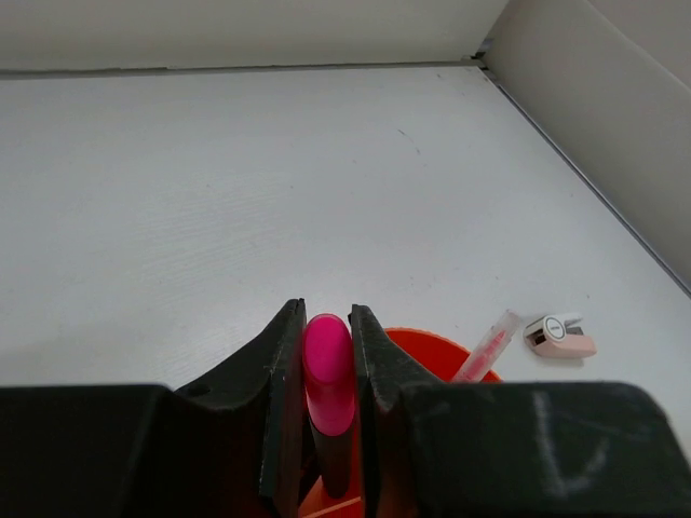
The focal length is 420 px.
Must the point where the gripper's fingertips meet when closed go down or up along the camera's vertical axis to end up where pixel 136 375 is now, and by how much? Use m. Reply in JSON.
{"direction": "down", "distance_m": 0.052}

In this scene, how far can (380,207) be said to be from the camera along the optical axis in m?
0.42

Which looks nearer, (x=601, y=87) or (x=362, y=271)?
(x=362, y=271)

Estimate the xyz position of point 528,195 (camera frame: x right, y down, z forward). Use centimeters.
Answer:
(22.8, -8.8, 53.3)

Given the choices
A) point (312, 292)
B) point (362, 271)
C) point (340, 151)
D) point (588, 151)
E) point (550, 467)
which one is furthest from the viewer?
point (588, 151)

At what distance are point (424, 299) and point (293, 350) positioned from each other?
29.1 centimetres

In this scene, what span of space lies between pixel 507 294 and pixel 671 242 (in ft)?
1.19

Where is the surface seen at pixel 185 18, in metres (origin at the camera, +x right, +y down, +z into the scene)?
(-0.158, -0.238, 0.405)

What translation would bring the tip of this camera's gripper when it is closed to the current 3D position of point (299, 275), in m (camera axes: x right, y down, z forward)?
(-0.034, -0.008, 0.194)

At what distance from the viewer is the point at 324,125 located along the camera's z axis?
0.46m

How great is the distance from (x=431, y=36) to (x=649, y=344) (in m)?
0.49

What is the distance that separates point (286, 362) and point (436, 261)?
33.5 centimetres

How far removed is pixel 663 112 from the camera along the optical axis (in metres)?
0.57

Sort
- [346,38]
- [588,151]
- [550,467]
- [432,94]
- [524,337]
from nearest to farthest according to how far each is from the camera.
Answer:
[550,467] → [524,337] → [346,38] → [432,94] → [588,151]

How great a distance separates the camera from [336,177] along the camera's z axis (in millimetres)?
422

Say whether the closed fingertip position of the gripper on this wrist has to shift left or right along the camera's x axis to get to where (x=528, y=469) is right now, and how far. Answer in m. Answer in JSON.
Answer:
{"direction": "right", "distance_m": 0.019}

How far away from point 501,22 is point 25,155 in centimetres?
69.9

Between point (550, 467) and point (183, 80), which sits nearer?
point (550, 467)

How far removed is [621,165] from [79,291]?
0.70 meters

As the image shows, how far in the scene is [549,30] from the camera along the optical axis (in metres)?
0.65

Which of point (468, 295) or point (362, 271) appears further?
point (468, 295)

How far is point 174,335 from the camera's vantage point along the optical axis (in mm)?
282

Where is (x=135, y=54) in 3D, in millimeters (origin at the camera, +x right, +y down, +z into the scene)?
(-208, -206, 408)

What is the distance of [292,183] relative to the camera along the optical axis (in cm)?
39.6

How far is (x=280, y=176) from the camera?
0.40 m

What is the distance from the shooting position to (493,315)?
39.9cm

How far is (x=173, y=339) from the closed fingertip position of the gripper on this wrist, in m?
0.17
